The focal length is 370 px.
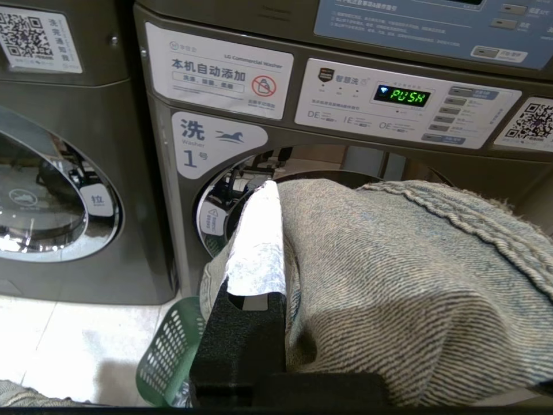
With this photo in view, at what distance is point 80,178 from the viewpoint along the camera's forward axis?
0.717 meters

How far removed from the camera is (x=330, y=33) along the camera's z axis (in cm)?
43.5

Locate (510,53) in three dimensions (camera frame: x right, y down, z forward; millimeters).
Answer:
(275, -181, 443)

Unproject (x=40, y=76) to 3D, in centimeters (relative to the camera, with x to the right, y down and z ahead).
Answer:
(-34.7, -19.1, 53.5)

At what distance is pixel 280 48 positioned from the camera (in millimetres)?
458

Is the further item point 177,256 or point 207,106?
point 177,256

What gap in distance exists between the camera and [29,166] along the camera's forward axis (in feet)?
2.306

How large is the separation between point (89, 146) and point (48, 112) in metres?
0.087

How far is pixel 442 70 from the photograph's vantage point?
46.4 centimetres

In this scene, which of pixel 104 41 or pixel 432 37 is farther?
pixel 104 41

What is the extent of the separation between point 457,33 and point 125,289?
3.425 ft

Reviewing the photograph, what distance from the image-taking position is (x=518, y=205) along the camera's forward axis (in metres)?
0.732

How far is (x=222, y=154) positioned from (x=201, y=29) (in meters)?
0.208

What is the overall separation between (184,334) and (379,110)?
82.5 centimetres

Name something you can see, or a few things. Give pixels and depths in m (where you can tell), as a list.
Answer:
- denim garment [444, 289]
- green laundry basket [168, 358]: 0.995 m

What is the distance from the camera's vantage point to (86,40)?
498mm

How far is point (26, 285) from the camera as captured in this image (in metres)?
1.090

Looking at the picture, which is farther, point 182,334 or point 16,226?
point 182,334
